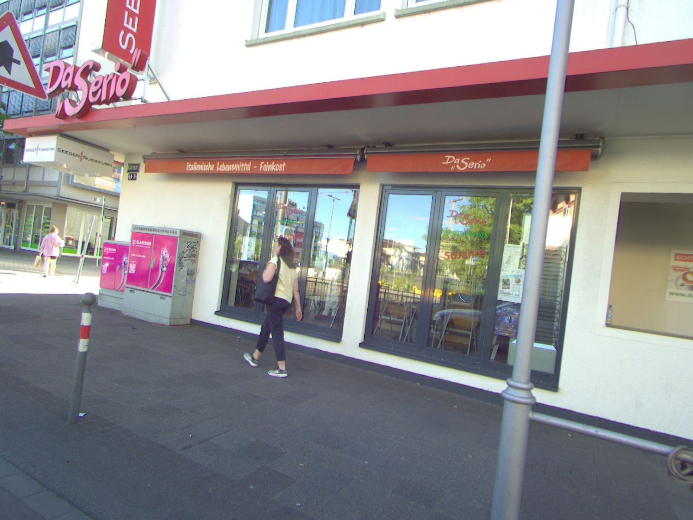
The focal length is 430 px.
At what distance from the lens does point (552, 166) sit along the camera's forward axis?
2030 mm

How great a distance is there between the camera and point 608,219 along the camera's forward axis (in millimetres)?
5062

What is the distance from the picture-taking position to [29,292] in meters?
10.0

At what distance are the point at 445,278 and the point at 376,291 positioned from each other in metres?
2.01

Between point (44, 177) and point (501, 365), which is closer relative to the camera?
point (501, 365)

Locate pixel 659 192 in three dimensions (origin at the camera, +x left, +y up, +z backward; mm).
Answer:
(-3494, 722, -4845)

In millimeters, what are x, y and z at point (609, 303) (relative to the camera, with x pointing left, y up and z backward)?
(-3025, -485, -4957)

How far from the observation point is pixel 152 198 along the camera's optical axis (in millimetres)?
8987

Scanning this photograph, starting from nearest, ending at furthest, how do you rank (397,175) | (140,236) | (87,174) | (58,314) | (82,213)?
(397,175), (58,314), (140,236), (87,174), (82,213)

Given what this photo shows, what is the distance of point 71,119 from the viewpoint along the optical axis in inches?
301

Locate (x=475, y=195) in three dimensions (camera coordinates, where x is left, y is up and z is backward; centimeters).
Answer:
(-175, 84, -584)

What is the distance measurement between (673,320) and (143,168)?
996 centimetres

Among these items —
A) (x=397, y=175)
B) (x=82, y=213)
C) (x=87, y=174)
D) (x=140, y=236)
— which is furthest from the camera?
(x=82, y=213)

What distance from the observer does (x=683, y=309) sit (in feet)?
20.5

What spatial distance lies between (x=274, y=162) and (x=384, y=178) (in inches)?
72.9

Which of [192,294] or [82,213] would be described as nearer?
[192,294]

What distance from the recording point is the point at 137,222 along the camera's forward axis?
917 cm

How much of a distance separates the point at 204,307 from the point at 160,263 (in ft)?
3.74

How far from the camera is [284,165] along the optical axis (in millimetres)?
6911

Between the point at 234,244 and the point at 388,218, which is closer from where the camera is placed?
the point at 388,218

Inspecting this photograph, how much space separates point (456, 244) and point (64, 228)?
78.7 feet

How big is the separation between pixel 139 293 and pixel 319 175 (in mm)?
4283

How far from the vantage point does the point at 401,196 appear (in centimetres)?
649
